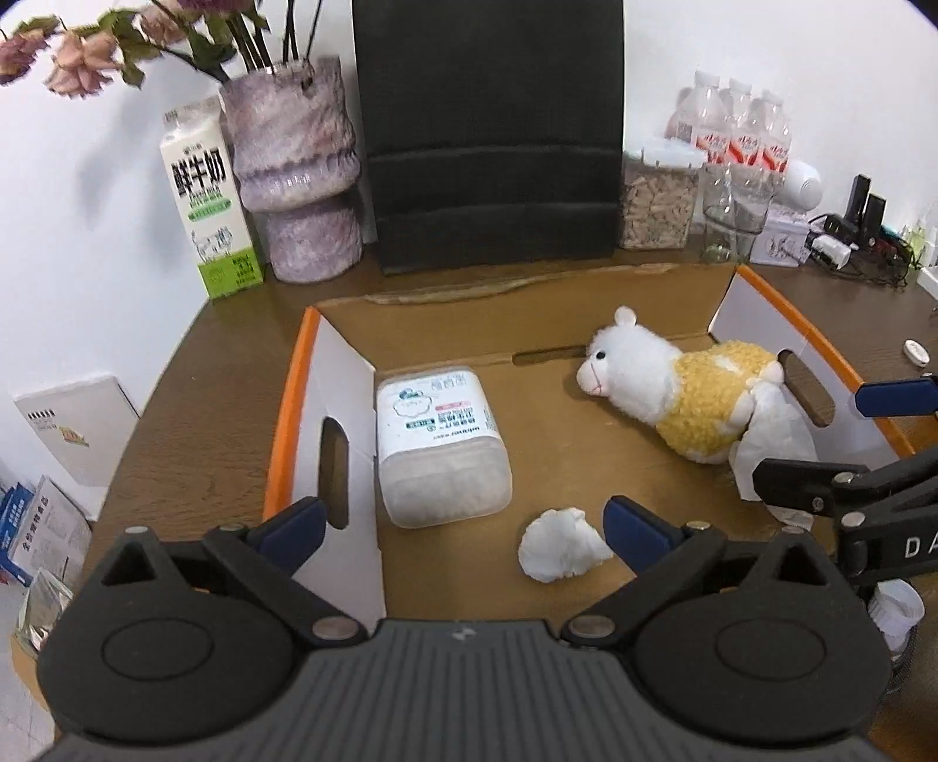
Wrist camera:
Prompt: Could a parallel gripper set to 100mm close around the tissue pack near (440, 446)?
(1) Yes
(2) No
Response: 1

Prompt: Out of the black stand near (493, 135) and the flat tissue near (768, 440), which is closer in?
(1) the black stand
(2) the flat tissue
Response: 2

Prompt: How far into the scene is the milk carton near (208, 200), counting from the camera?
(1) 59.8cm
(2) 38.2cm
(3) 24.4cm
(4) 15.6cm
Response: 2

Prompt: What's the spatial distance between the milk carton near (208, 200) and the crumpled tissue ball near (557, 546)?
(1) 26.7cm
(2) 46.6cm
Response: 2

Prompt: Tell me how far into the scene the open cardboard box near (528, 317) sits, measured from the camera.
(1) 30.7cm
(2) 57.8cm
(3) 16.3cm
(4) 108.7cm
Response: 1

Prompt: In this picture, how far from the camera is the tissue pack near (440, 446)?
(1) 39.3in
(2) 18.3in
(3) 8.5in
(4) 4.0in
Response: 3

